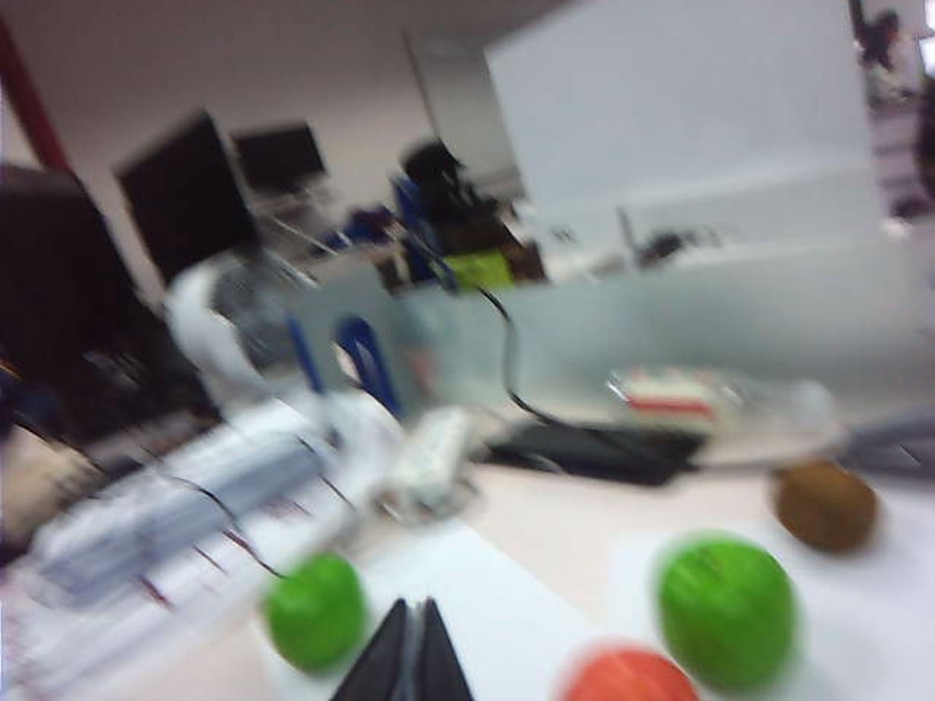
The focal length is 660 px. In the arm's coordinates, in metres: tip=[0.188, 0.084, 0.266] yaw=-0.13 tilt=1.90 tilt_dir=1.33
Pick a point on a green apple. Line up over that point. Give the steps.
Green apple: pixel (317, 611)
Where the gripper would land: below the picture
Offset right in the picture ≈ -0.172 m
Offset up in the picture ≈ 0.352 m
Picture right, in the arm's axes = (cos(yaw), sin(yaw)) = (cos(-0.13), sin(-0.13)) = (0.992, -0.130)
Picture up, in the arm's axes = (-sin(yaw), cos(yaw)) = (0.130, 0.992)
Move = offset right · picture right + offset up · picture up = -0.172 · (0.992, -0.130) + 0.352 · (0.130, 0.992) = (-0.125, 0.372) m
New position = tip + move = (0.188, 0.084) + (-0.125, 0.372) = (0.063, 0.456) m
Distance to move = √((-0.125)² + 0.372²) = 0.392 m
Lined up to begin with (within 0.02 m)? 0.392 ≥ 0.02, so no
